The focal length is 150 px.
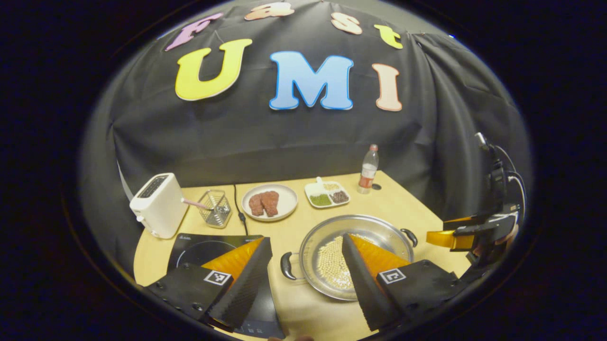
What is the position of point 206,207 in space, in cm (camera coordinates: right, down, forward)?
(-30.6, 12.5, 39.3)

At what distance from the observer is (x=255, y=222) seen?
1.561 feet

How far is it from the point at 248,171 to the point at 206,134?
275 mm

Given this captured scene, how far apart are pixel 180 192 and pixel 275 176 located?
44.4 centimetres

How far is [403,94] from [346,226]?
0.873m

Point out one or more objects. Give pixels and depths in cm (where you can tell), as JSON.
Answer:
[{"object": "black induction cooktop", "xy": [199, 249], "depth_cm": 28.5}, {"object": "white toaster", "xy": [159, 204]}, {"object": "shallow steel pot", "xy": [374, 229], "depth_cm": 37.3}, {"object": "water bottle", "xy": [368, 168]}, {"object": "wire basket", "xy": [214, 208]}]

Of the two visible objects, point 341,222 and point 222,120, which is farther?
point 222,120

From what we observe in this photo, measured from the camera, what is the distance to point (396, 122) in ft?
2.327

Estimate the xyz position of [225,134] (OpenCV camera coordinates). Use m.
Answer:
(-0.330, -0.182, 0.562)

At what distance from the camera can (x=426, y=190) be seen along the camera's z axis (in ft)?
2.762

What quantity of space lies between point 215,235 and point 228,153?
1.314 ft

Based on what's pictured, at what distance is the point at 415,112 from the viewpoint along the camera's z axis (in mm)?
693

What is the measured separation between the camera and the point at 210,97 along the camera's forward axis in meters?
0.469

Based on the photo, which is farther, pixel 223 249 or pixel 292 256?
pixel 292 256

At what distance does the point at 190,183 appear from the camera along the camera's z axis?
612 mm

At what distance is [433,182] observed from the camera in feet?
2.558

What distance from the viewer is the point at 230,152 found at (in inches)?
23.67

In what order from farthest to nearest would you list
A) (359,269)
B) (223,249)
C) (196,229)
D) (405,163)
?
(405,163) → (196,229) → (223,249) → (359,269)
